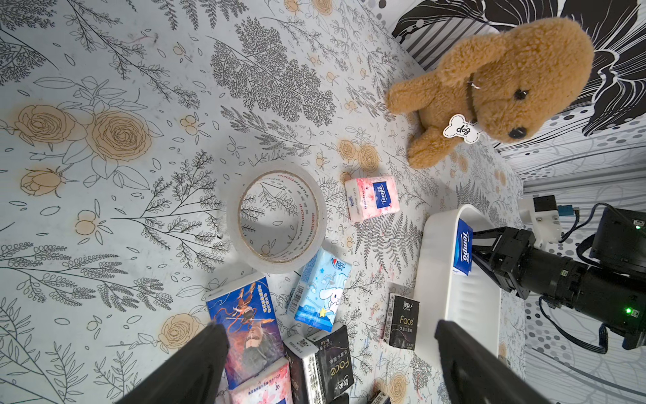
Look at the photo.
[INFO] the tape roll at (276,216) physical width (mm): 94
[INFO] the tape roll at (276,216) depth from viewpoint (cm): 25.4
